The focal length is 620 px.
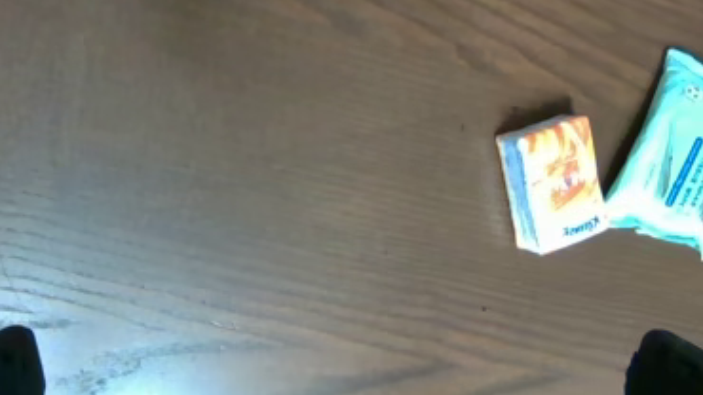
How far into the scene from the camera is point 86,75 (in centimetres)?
30.3

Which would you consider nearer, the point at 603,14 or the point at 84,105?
the point at 84,105

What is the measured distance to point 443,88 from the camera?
0.370 metres

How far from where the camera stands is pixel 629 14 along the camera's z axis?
1.344ft

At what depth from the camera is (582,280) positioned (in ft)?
1.380

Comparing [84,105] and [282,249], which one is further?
[282,249]

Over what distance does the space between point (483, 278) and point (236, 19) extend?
0.711 ft

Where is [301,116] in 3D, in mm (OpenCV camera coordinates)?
(-28, -45, 342)

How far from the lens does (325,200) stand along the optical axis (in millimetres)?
354

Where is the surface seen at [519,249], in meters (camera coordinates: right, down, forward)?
(0.107, 0.033, 0.401)

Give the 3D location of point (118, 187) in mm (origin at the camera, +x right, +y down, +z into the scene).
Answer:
(-120, -6, 315)

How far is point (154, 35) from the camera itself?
0.311 metres

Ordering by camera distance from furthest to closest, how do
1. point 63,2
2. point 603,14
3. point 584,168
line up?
1. point 603,14
2. point 584,168
3. point 63,2

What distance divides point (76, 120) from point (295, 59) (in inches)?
4.67

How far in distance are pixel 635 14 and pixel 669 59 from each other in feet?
0.136

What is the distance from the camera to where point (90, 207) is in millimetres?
312

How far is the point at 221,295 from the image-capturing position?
13.40 inches

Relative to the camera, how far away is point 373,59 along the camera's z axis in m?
0.353

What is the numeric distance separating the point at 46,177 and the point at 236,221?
9.9cm

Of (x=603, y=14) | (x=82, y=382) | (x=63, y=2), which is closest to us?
(x=63, y=2)

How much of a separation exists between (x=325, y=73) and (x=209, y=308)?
14.5 cm

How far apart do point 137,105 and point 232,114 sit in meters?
0.049
